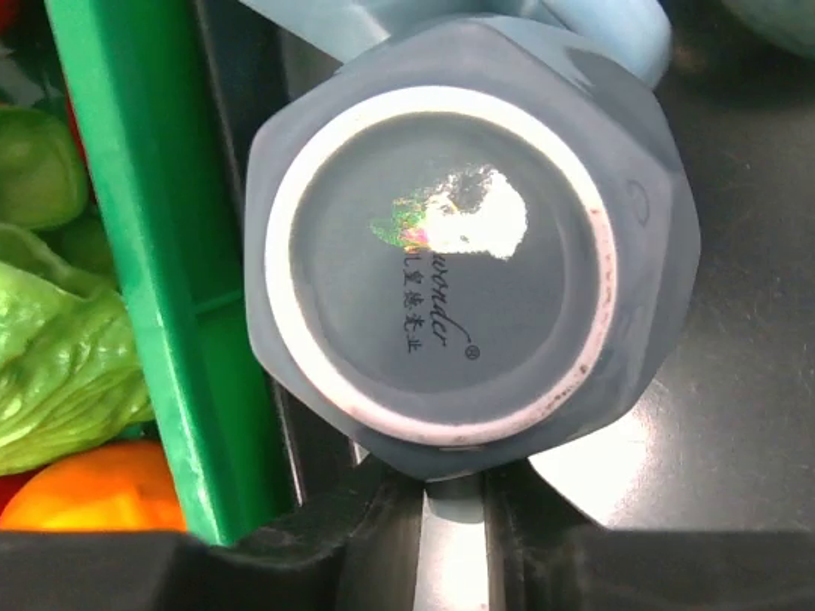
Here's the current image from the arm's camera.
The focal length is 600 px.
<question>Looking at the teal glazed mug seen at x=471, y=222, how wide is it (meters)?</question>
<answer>Close to 0.067 m.</answer>
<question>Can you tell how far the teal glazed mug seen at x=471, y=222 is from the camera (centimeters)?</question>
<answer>Depth: 8.0 cm.</answer>
